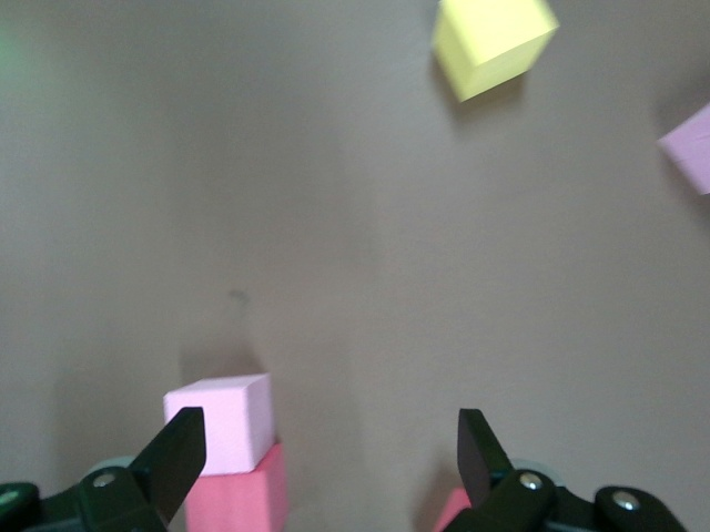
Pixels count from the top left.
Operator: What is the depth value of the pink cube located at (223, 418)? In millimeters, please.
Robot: ~306 mm.
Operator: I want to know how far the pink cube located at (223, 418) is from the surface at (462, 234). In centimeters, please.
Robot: ~23.8 cm.
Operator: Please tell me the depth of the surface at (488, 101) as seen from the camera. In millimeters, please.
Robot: ~374 mm.
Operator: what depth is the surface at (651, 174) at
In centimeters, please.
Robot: ~36.2 cm.
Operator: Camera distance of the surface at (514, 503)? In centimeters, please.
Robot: ~9.5 cm.
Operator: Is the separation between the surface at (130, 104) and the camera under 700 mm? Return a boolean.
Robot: True
